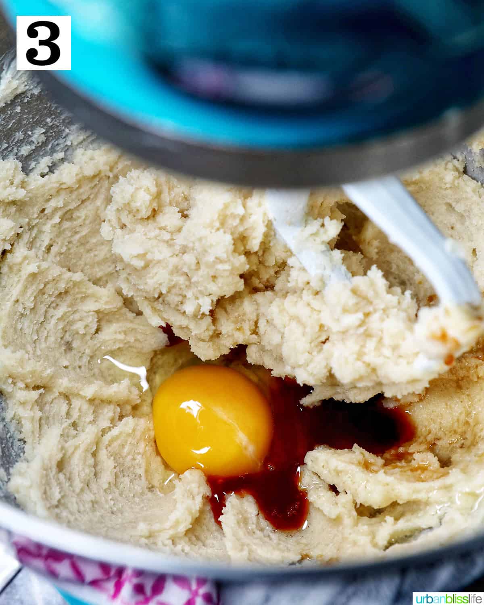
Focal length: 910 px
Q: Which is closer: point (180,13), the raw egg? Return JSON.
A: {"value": "point (180,13)"}
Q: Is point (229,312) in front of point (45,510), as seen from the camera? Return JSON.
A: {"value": false}
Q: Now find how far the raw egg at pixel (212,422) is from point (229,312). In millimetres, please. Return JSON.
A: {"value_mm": 34}
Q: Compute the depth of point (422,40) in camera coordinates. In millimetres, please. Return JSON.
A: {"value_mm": 144}
